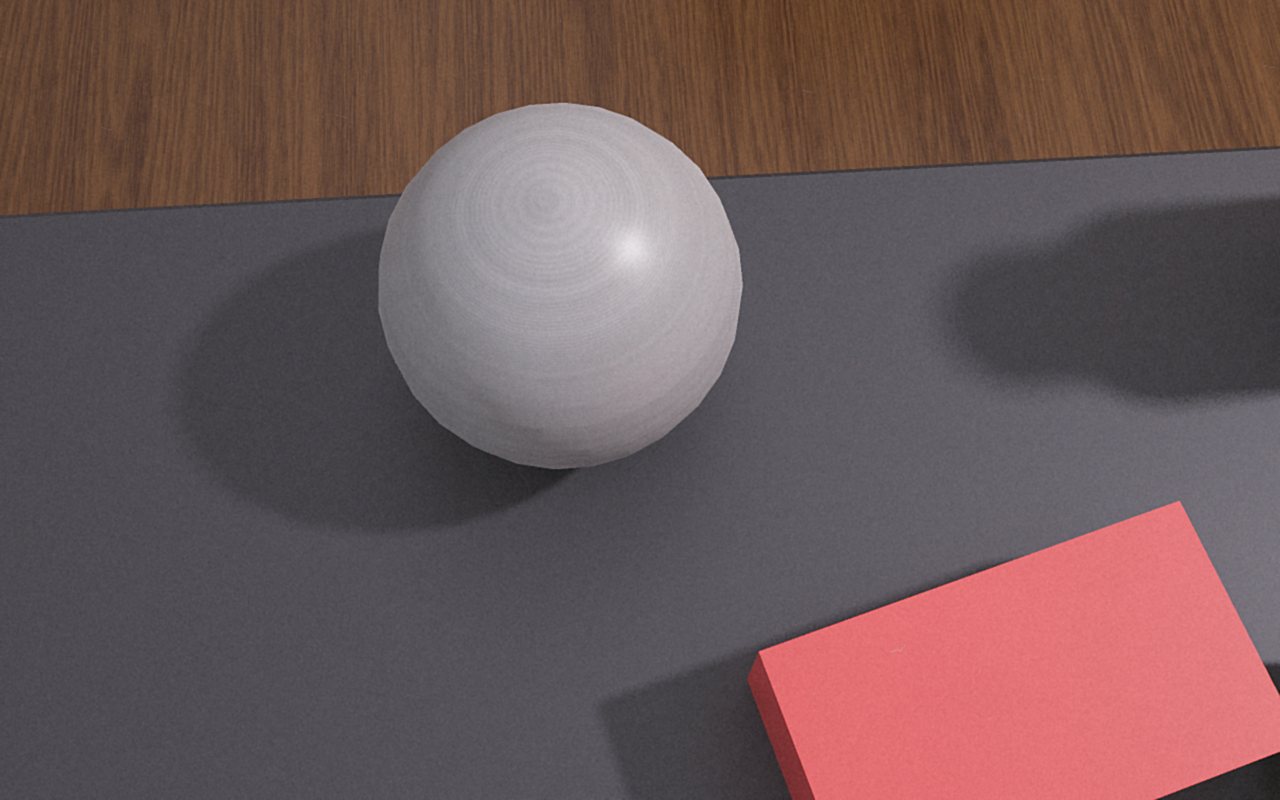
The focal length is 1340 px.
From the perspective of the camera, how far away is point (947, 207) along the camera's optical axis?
0.957 feet

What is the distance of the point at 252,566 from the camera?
0.265 m

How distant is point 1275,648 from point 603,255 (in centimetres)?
15.2

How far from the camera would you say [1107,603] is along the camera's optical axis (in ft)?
0.758

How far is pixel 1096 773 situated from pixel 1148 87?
3.927 ft

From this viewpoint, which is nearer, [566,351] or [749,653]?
[566,351]

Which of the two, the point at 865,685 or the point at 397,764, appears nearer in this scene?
the point at 865,685

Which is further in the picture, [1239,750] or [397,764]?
[397,764]

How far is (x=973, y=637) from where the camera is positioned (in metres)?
0.229

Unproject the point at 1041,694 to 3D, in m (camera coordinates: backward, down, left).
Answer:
(-0.226, 0.049, -0.067)

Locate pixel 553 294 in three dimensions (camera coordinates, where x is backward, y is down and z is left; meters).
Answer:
(-0.216, -0.017, 0.014)

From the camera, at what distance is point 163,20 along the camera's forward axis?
132.1 cm

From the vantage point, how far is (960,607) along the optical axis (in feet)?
0.758

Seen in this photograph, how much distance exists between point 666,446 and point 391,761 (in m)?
0.081

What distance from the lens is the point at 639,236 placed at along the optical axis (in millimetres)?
219

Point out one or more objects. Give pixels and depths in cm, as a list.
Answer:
- ball (559, 286): 21.6 cm

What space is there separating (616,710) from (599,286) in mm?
86

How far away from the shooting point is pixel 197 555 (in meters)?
0.266
